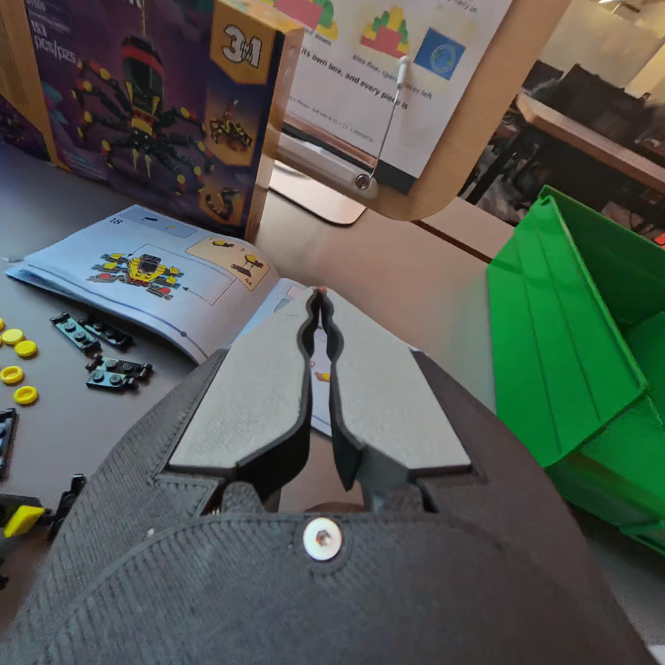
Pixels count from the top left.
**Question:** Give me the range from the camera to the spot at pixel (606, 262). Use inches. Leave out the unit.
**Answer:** 14.2

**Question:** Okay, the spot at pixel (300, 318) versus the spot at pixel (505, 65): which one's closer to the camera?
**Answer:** spot at pixel (300, 318)

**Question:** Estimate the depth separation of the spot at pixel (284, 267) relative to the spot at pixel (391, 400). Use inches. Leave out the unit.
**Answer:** 7.2

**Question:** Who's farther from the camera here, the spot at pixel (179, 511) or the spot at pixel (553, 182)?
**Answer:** spot at pixel (553, 182)

